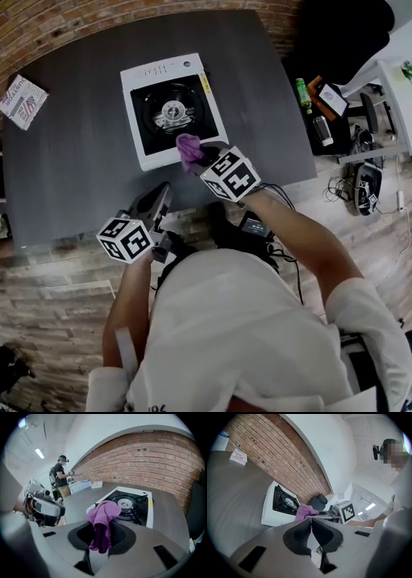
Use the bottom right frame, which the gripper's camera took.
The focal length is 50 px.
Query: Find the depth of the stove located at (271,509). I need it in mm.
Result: 135 millimeters
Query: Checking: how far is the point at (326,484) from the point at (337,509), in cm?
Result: 110.3 centimeters
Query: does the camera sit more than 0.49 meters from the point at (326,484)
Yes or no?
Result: yes
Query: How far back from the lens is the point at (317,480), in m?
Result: 0.973 meters
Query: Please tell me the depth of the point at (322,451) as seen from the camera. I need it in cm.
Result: 57.1 centimeters
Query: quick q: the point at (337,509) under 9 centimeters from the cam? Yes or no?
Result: no
